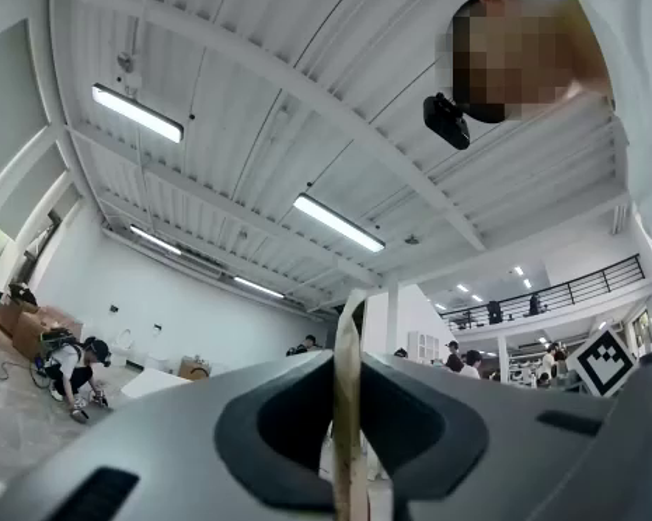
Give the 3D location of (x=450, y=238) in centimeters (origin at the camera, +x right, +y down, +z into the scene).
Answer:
(171.2, -29.4, 262.0)

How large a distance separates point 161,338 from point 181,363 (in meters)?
0.66

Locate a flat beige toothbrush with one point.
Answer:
(348,388)

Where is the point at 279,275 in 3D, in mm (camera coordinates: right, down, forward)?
(-1044, 334, 4745)

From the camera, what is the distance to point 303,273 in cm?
448.5

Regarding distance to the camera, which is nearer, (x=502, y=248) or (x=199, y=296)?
(x=502, y=248)

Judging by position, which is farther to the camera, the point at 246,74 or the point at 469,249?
the point at 469,249

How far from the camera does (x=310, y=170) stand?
2.10 meters

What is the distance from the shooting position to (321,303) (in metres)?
4.88

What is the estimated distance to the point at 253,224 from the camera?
288.2 cm

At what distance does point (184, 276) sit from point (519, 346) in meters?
10.79

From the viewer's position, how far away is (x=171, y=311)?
3.98 meters

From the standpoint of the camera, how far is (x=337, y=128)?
1.63m

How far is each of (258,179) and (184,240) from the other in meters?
2.56

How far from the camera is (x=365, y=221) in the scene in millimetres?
2659

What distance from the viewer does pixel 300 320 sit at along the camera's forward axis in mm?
5334

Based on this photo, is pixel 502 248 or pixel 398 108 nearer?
pixel 398 108

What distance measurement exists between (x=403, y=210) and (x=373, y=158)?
793mm
